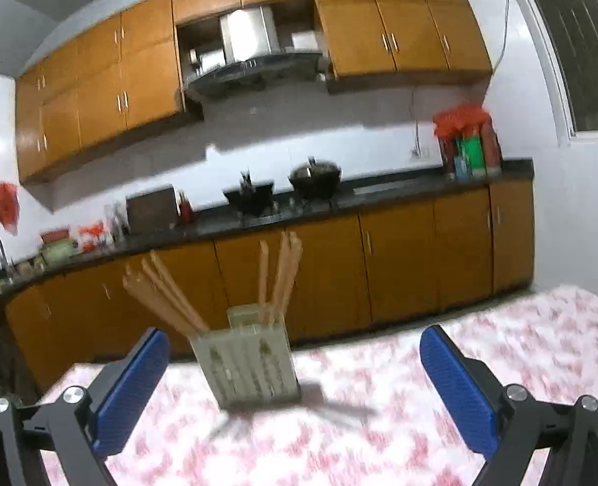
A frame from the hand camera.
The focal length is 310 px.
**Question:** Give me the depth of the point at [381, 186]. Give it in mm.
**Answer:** I'd say 2002 millimetres.

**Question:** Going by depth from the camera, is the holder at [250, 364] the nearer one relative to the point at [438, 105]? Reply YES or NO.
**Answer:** YES

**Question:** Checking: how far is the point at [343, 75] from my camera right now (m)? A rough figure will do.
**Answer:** Roughly 1.55 metres from the viewpoint.

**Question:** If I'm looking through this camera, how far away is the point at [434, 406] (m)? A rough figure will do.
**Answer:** Estimated at 0.34 metres.

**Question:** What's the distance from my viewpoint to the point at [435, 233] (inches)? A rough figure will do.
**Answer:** Estimated at 60 inches.

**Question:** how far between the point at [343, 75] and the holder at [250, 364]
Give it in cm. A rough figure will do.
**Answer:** I get 165 centimetres.

